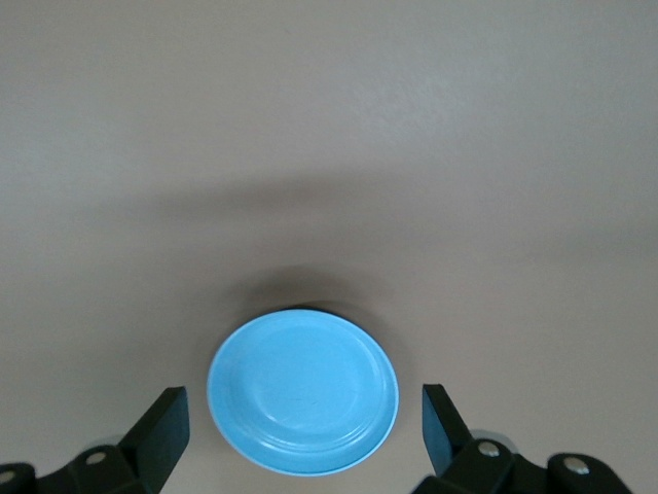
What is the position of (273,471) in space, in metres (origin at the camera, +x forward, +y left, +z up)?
(0.465, 0.067, -0.263)

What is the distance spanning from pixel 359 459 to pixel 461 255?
24.1cm

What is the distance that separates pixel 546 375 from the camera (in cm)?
41.9

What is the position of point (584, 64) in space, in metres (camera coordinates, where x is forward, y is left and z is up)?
(0.342, -0.220, 0.160)

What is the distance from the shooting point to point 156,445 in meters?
0.12

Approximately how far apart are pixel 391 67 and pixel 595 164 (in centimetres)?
20.8

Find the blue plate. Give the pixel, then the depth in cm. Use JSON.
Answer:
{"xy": [303, 391], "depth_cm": 43.1}

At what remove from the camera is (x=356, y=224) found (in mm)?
387

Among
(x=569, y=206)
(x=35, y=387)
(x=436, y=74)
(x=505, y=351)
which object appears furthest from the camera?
(x=35, y=387)

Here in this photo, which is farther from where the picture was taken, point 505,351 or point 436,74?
point 505,351

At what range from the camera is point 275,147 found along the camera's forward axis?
371mm

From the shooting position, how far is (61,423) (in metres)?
0.46

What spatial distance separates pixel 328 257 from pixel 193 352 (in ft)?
0.60

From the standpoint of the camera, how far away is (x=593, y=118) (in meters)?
0.35

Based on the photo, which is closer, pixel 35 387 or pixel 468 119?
pixel 468 119

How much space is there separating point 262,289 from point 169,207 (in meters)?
0.12

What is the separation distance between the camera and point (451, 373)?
42.3 centimetres

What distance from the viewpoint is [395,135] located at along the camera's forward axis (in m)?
0.36
